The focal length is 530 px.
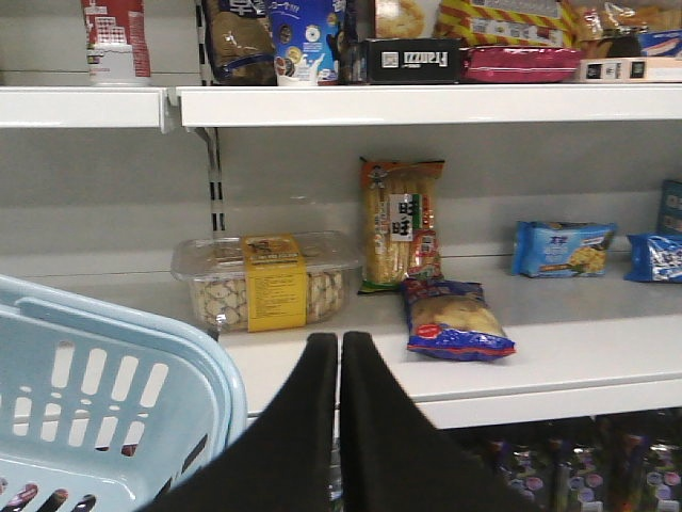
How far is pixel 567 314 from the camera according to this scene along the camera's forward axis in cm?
71.4

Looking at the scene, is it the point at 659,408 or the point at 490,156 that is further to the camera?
the point at 490,156

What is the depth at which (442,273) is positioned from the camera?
0.846 metres

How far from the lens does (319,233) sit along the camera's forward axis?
78.6cm

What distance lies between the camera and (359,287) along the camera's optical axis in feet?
2.641

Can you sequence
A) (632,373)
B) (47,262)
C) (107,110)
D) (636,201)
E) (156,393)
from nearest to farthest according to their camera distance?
(156,393) → (107,110) → (632,373) → (47,262) → (636,201)

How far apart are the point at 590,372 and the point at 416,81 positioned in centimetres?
36.5

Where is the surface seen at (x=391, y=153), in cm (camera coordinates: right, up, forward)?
(8.4, 13.8, 82.9)

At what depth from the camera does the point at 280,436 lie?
7.5cm

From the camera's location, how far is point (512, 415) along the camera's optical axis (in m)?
0.540

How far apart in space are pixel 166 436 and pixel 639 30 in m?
0.799

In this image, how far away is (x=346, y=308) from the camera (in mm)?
737

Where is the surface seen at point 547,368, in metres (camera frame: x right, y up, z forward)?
(0.230, -0.140, 0.581)

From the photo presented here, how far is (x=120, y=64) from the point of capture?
1.539 ft

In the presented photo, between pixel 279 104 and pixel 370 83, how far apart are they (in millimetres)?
91

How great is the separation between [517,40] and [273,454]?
67.5cm

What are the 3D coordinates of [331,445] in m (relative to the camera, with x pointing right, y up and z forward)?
(-0.001, -0.029, 0.075)

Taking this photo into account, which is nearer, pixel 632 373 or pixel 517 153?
pixel 632 373

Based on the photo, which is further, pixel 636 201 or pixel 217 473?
pixel 636 201

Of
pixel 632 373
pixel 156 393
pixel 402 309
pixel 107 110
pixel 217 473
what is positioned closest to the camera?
pixel 217 473

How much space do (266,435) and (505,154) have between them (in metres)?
0.849

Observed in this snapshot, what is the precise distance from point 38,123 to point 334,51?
288mm

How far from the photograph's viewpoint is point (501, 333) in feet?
1.961
